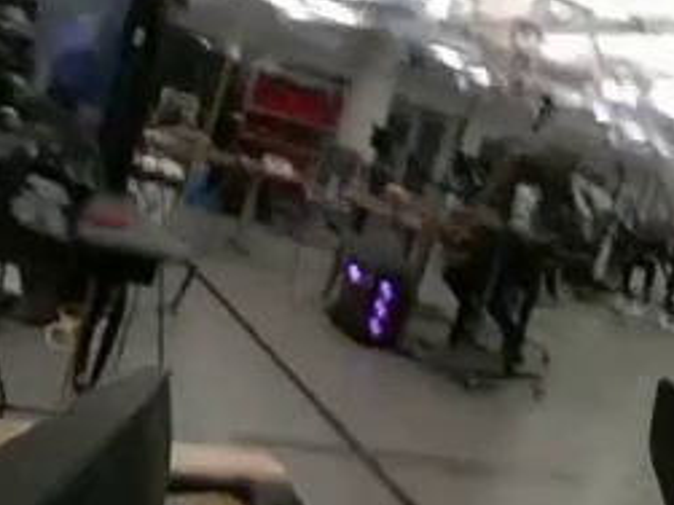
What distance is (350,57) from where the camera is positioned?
546.4 cm

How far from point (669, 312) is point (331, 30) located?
281.4cm

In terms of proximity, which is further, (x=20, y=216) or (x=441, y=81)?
(x=441, y=81)

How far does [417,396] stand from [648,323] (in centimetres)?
196.3

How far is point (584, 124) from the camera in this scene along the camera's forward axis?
18.207 ft

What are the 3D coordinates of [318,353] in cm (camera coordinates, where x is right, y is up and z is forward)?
(-10.8, -57.3, 497.6)

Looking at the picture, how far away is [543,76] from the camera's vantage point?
5.504 metres

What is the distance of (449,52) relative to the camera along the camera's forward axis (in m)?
5.477

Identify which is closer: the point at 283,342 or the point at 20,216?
the point at 20,216

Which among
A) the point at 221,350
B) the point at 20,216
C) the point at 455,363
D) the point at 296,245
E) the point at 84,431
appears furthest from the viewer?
the point at 296,245

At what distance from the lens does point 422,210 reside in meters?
5.552

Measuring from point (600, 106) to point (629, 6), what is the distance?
2.033ft

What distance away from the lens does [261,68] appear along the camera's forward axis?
544.5cm

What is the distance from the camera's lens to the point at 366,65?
17.976 feet

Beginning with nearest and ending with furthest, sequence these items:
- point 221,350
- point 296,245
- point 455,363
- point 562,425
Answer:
1. point 221,350
2. point 562,425
3. point 455,363
4. point 296,245

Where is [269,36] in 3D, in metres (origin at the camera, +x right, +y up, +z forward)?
(-0.414, 1.329, 5.404)

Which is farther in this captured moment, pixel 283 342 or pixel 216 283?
pixel 216 283

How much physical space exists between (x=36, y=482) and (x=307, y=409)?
3.999m

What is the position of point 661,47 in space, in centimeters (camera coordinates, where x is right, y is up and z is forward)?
(201.2, 127.2, 542.6)

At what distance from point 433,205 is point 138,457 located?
557.5 centimetres

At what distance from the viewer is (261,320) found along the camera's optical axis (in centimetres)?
522.6

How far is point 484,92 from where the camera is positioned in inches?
217.52

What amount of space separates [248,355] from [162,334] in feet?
1.512
